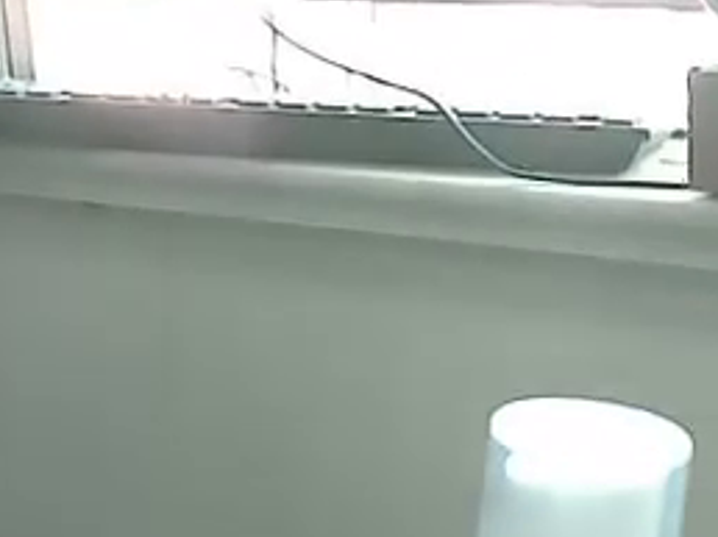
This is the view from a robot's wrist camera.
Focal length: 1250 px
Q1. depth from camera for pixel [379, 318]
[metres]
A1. 0.621 m.

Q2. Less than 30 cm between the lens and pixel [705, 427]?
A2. No

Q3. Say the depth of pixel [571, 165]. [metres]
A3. It's roughly 0.532 m from the lens.

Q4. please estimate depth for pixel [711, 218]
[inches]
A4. About 19.0 in.

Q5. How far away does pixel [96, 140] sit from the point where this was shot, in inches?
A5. Roughly 25.8 in.

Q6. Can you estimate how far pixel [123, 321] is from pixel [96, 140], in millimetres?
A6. About 106 mm.

